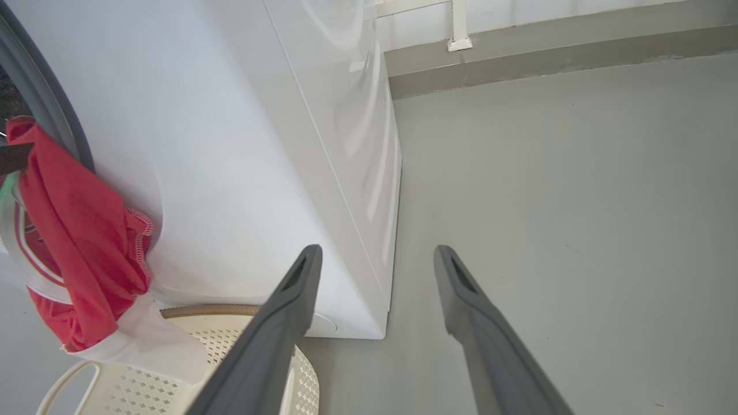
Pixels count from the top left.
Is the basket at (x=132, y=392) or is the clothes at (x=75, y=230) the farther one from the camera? The more distant is the basket.
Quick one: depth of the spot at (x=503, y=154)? Depth: 58.8 centimeters.
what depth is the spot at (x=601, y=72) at 68.8 centimeters from the camera.
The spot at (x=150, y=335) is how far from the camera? It's roughly 27.4 centimeters from the lens.
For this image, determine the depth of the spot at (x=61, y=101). Looks like 17.2 centimeters.
